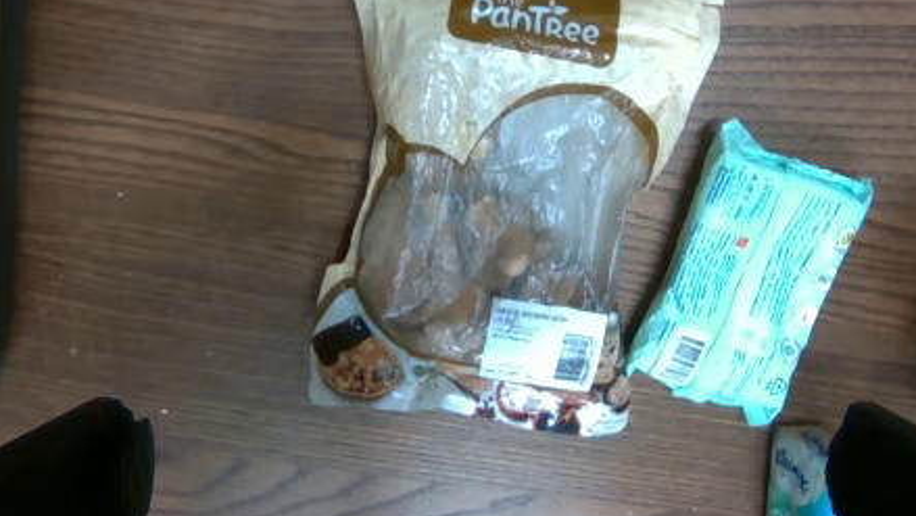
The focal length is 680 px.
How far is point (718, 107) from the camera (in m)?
0.32
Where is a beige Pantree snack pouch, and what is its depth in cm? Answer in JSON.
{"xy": [541, 28], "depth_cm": 28.0}
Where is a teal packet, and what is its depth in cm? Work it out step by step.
Pixel: (779, 209)
Edge pixels: (693, 400), (797, 161)
Apparent size = sqrt((797 - 693)^2 + (400 - 161)^2) = 261 px
Physical size: about 11.7 cm
Depth = focal length * physical size / apparent size = 680 * 11.7 / 261 = 30.5 cm
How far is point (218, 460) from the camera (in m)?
0.33
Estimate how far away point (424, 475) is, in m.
0.33
